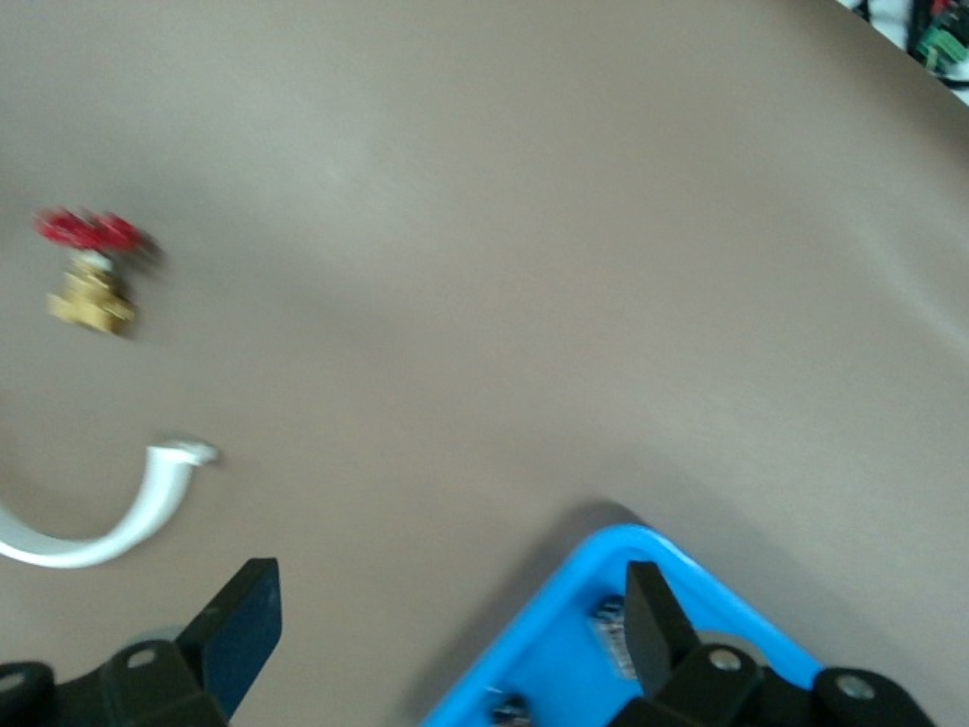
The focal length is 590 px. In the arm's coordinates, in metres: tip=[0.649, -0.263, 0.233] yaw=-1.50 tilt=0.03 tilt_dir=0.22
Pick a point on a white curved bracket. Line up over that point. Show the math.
White curved bracket: at (140, 523)
Where the gripper would land: (476, 440)
Offset right in the picture ≈ -0.226 m
Offset up in the picture ≈ -0.050 m
Picture right, in the arm's axes = (cos(yaw), sin(yaw)) = (cos(-1.50), sin(-1.50)) = (0.071, -0.997)
Picture up, in the arm's axes = (-sin(yaw), cos(yaw)) = (0.997, 0.071)
Move = offset right · picture right + offset up · picture up = -0.226 · (0.071, -0.997) + (-0.050) · (0.997, 0.071) = (-0.066, 0.222) m
New position = tip + move = (0.649, -0.263) + (-0.066, 0.222) = (0.583, -0.041) m
Length of the move = √((-0.066)² + 0.222²) = 0.232 m
Lined up before the move (within 0.02 m)? 0.232 ≥ 0.02, so no
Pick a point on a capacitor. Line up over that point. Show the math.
Capacitor: at (609, 639)
Where the gripper would land: (476, 440)
Offset right in the picture ≈ 0.086 m
Offset up in the picture ≈ -0.130 m
Picture right, in the arm's axes = (cos(yaw), sin(yaw)) = (cos(-1.50), sin(-1.50)) = (0.071, -0.997)
Picture up, in the arm's axes = (-sin(yaw), cos(yaw)) = (0.997, 0.071)
Move = offset right · picture right + offset up · picture up = 0.086 · (0.071, -0.997) + (-0.130) · (0.997, 0.071) = (-0.124, -0.095) m
New position = tip + move = (0.649, -0.263) + (-0.124, -0.095) = (0.525, -0.358) m
Length of the move = √((-0.124)² + (-0.095)²) = 0.156 m
Lined up before the move (within 0.02 m)? 0.156 ≥ 0.02, so no
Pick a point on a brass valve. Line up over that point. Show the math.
Brass valve: at (93, 280)
Where the gripper would land: (476, 440)
Offset right in the picture ≈ -0.244 m
Offset up in the picture ≈ 0.111 m
Picture right, in the arm's axes = (cos(yaw), sin(yaw)) = (cos(-1.50), sin(-1.50)) = (0.071, -0.997)
Picture up, in the arm's axes = (-sin(yaw), cos(yaw)) = (0.997, 0.071)
Move = offset right · picture right + offset up · picture up = -0.244 · (0.071, -0.997) + 0.111 · (0.997, 0.071) = (0.093, 0.251) m
New position = tip + move = (0.649, -0.263) + (0.093, 0.251) = (0.742, -0.012) m
Length of the move = √(0.093² + 0.251²) = 0.268 m
Lined up before the move (within 0.02 m)? 0.268 ≥ 0.02, so no
